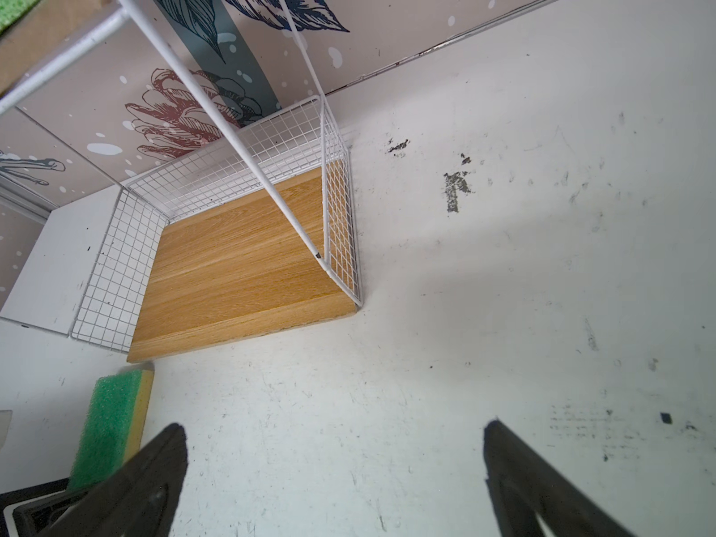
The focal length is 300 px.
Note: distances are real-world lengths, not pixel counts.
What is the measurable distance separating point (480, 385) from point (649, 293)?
0.129 metres

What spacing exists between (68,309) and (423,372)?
560mm

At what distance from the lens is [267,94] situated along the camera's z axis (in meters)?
0.484

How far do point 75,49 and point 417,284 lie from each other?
0.255 meters

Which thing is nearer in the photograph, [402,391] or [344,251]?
[402,391]

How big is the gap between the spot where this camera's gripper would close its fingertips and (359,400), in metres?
0.172

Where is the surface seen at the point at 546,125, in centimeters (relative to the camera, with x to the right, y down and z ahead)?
(18.2, -13.2, 30.9)

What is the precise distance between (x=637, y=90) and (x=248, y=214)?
1.359ft

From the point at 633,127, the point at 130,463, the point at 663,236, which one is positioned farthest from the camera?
the point at 633,127

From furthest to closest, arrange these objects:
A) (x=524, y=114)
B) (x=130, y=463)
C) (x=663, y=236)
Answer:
(x=524, y=114), (x=663, y=236), (x=130, y=463)

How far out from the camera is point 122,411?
0.305m

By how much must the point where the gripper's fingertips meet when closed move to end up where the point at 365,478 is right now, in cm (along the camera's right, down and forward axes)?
(1.3, 10.0, 13.8)

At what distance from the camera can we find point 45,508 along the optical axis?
0.214 m

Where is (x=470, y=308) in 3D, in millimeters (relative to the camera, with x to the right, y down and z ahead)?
(92, 31, 260)

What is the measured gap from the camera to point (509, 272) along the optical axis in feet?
0.859

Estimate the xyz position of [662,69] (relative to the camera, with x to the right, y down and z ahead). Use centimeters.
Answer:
(27.5, -17.0, 29.4)

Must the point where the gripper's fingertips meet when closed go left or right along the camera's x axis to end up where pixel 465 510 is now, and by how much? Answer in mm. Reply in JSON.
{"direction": "right", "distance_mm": 79}

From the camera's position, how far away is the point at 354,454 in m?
0.242

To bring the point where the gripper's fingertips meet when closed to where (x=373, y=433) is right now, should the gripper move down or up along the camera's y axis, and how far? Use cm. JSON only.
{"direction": "down", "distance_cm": 7.4}

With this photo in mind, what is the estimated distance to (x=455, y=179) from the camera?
1.035 feet

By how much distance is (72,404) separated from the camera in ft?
1.192

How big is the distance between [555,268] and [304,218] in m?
0.243

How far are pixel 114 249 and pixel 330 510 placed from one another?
501mm

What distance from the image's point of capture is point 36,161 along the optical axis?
22.00 inches

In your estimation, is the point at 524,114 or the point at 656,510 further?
the point at 524,114

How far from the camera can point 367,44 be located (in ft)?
1.419
